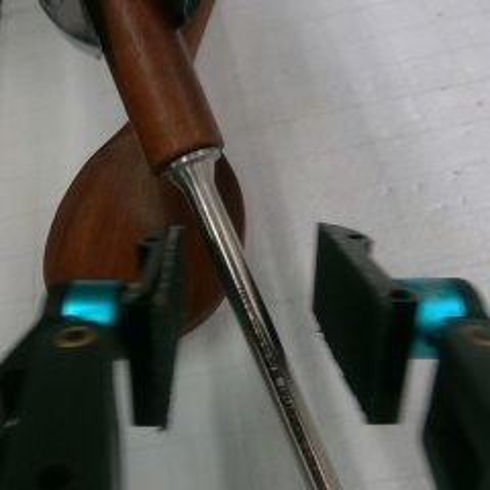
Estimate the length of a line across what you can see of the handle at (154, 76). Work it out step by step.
Physical size ~ 1.6 cm
Endpoints: (120, 90), (190, 63)
Apparent size = sqrt((190 - 120)**2 + (90 - 63)**2) = 75 px
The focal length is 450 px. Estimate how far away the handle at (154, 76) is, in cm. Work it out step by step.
Depth = focal length * physical size / apparent size = 450 * 1.6 / 75 = 9.6 cm
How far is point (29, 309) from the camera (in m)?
0.17
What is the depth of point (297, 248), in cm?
16.4
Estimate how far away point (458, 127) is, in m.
0.18
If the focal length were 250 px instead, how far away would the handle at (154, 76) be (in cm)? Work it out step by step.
Depth = focal length * physical size / apparent size = 250 * 1.6 / 75 = 5.3 cm
